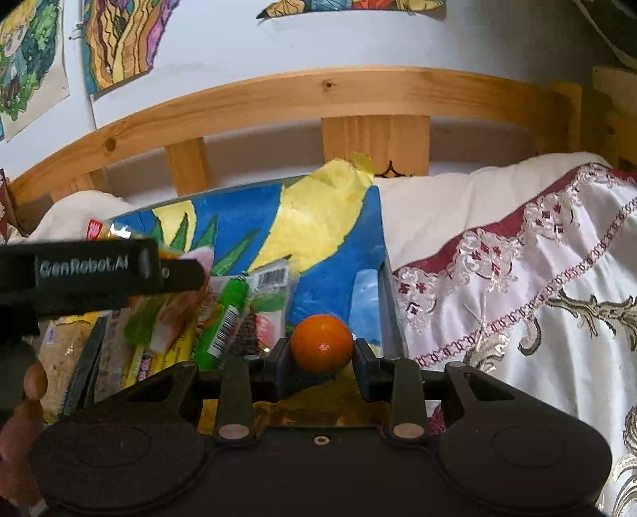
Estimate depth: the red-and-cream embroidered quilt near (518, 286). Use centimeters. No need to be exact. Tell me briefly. That's 17 centimetres.
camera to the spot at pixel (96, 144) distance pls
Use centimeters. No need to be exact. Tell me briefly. Roughly 28 centimetres.
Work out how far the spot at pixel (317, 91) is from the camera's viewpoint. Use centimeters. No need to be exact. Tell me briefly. The spot at pixel (317, 91) sits about 26 centimetres away.
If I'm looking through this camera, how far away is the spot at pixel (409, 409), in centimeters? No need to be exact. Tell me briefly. 6 centimetres, roughly.
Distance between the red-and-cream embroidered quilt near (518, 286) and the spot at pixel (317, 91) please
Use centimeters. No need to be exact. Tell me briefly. That's roughly 25 centimetres.
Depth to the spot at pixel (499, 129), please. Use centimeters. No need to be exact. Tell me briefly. About 27 centimetres from the camera.
